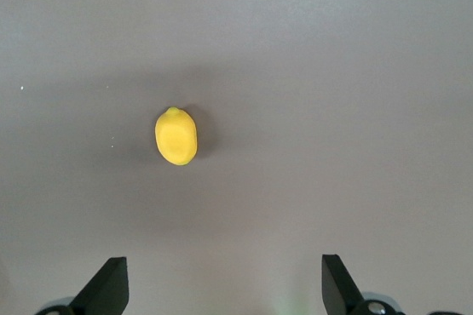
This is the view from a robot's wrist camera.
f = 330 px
Estimate the lemon near x=175, y=125's real width, not how big it looks in the image. -> Approximately 2.4 inches
What would a ruler say the lemon near x=175, y=125 is, lengthwise? -> Approximately 3.4 inches
